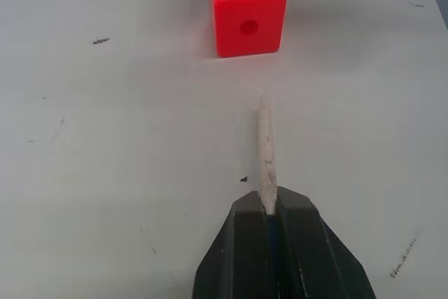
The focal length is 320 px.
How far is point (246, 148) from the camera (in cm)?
12.6
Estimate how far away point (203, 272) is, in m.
0.067
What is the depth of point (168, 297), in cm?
10.0
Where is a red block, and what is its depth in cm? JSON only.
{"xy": [247, 14], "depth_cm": 12.9}
